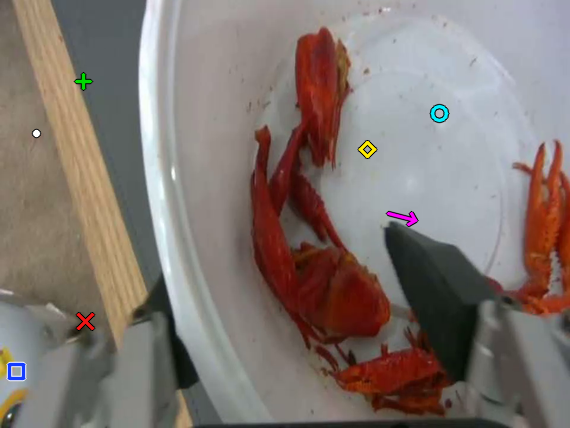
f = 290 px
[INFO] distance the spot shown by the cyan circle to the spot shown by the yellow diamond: 49 millimeters
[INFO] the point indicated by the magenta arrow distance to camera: 162 millimeters
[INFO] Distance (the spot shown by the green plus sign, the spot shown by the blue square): 615 millimeters
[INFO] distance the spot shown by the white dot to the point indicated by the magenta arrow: 1170 millimeters
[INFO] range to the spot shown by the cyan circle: 171 millimeters
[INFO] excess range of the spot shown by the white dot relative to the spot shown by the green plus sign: 747 millimeters
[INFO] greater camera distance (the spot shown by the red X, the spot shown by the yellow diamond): the spot shown by the red X
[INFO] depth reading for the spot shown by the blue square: 543 millimeters
